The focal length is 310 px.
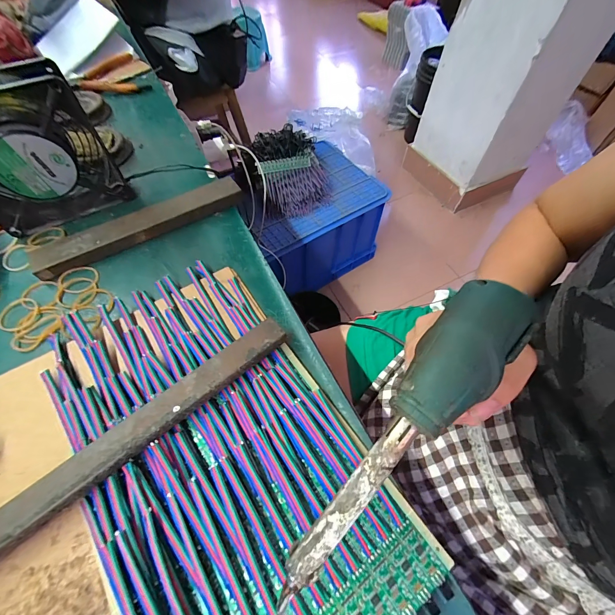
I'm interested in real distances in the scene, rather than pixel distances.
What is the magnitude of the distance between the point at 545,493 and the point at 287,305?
0.264 metres

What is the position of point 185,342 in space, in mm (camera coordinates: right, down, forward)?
(-98, 28, 244)

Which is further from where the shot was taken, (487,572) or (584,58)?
(584,58)

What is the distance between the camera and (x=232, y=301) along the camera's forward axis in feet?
0.868

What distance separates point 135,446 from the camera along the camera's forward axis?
0.626 feet

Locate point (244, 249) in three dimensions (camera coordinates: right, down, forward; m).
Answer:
(-0.064, -0.058, 0.309)

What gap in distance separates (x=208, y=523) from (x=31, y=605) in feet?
0.328

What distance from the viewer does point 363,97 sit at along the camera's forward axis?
6.135 ft

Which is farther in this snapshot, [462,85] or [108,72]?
[462,85]

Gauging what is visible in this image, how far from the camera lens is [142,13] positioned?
790mm

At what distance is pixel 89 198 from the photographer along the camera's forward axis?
0.323m

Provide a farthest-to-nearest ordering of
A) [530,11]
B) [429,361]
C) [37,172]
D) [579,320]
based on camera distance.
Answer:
[530,11] → [37,172] → [579,320] → [429,361]

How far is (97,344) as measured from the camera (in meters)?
0.235

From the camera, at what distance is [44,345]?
24.9 cm

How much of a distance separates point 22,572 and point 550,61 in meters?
1.603

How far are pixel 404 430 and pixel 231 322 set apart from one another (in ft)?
0.537

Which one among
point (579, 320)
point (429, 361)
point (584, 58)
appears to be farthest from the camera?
point (584, 58)

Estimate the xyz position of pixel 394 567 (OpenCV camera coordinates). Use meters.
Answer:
(0.051, 0.150, 0.177)

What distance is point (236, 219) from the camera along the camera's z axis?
1.071ft

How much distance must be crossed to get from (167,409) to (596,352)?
0.869ft

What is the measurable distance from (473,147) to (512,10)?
1.324ft

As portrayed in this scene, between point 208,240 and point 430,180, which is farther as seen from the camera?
point 430,180

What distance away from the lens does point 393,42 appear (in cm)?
208.0
